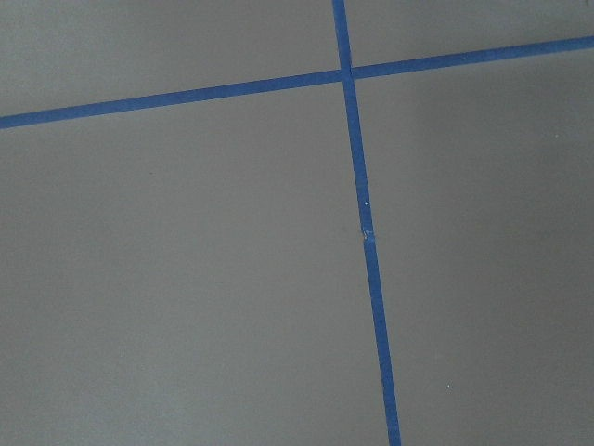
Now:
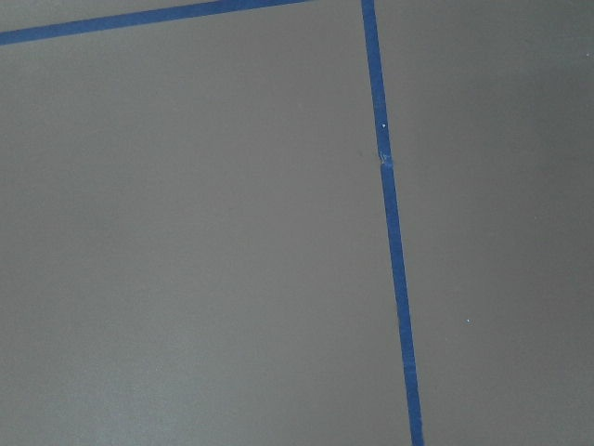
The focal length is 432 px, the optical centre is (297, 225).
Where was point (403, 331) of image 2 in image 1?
[387, 397]
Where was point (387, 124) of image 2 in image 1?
[369, 202]
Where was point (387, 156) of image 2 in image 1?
[369, 232]
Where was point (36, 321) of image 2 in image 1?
[36, 391]
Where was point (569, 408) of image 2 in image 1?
out of view
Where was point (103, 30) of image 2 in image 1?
[100, 114]
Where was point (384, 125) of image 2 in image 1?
[367, 203]
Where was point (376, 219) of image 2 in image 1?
[360, 291]
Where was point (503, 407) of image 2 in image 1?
out of view
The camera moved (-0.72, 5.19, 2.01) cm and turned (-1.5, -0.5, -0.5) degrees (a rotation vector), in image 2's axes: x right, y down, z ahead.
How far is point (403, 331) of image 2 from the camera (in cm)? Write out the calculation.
Same point in image 1: (387, 397)
Lens distortion: small
Without the rotation = (387, 397) rotated by (1.5, 0.5, 0.5) degrees = (389, 385)
Shift in y = 385 − 331 = 54 px
Pixels from centre = 385 − 225 = 160 px
Depth = (focal length × move down − pixels from centre × move ahead) ÷ shift = (432 × 5.19 − 160 × 2.01) ÷ 54 = (2242.08 − 321.6) ÷ 54 = 1920.48 ÷ 54 = 35.6 cm
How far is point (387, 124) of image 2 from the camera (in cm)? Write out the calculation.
Same point in image 1: (369, 202)
Lens distortion: small
Without the rotation = (369, 202) rotated by (1.5, 0.5, 0.5) degrees = (373, 191)
Shift in y = 191 − 124 = 67 px
Pixels from centre = 191 − 225 = -34 px
Depth = (focal length × move down − pixels from centre × move ahead) ÷ shift = (432 × 5.19 − (-34) × 2.01) ÷ 67 = (2242.08 − (-68.34)) ÷ 67 = 2310.42 ÷ 67 = 34.5 cm
